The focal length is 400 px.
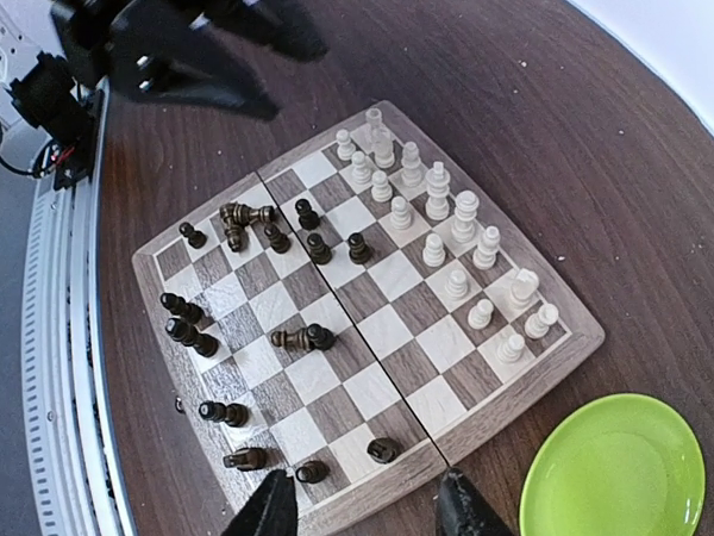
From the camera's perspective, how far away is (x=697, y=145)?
0.326m

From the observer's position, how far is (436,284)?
28.3 cm

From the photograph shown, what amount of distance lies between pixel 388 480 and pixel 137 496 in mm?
215

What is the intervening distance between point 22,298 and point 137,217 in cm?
19.3

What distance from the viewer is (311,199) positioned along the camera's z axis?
0.328 meters

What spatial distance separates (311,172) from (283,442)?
21.9 centimetres

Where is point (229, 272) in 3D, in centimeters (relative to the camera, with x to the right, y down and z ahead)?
(-10.2, 0.3, 31.3)

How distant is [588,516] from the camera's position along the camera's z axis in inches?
8.33

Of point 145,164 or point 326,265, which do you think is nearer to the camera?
point 326,265

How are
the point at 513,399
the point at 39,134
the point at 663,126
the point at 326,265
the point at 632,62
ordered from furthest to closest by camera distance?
the point at 39,134, the point at 632,62, the point at 663,126, the point at 326,265, the point at 513,399

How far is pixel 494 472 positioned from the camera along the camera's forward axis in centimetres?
24.4

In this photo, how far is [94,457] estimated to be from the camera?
11.23 inches

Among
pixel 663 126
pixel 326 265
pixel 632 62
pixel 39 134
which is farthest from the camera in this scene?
pixel 39 134

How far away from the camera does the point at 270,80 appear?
448mm

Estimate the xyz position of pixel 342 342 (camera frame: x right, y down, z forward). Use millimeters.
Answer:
(-10, 51, 275)

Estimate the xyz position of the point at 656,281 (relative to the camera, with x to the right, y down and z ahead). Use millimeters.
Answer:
(253, 11, 278)

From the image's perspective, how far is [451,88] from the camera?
397 millimetres

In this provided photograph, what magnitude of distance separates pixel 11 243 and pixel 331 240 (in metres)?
0.473

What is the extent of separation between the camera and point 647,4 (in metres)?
0.348

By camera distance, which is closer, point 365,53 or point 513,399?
point 513,399

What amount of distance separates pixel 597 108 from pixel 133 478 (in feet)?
1.892

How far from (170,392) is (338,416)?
0.152m
